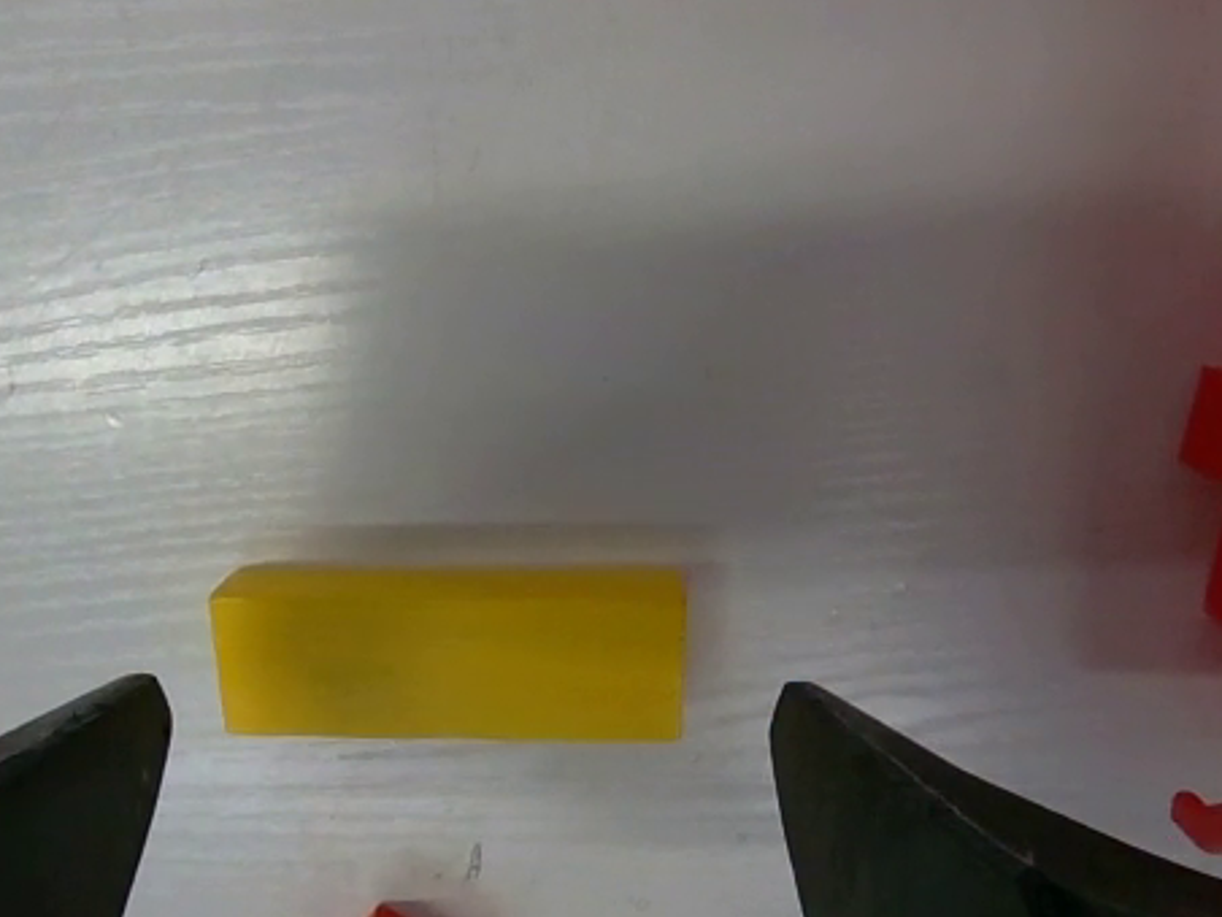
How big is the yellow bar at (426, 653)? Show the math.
Real size ≈ 7.4 cm
Edge pixels: (217, 653), (682, 653)
Apparent size = 682 - 217 = 465 px
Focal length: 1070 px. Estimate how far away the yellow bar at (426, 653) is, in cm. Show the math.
Distance = focal length · real size / apparent size = 1070 · 7.4 / 465 = 17.0 cm
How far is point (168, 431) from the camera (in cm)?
17.3
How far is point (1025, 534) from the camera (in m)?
0.165
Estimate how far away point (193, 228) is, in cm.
16.1
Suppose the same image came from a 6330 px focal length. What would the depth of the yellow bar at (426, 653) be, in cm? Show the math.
Distance = focal length · real size / apparent size = 6330 · 7.4 / 465 = 100.7 cm
